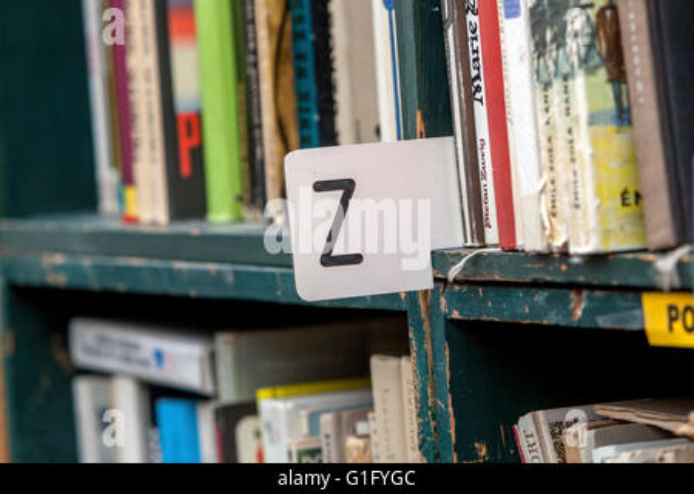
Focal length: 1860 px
* **the book spine at x=389, y=408 vs the book at x=290, y=355 nearer:** book spine
* **closest between the white divider card at x=370, y=216 and the blue book spine at x=178, y=431:** white divider card
* **the white divider card at x=370, y=216_width (feet):** 0.4
* **camera-to-white book at x=483, y=130 distance (feet):** 4.4
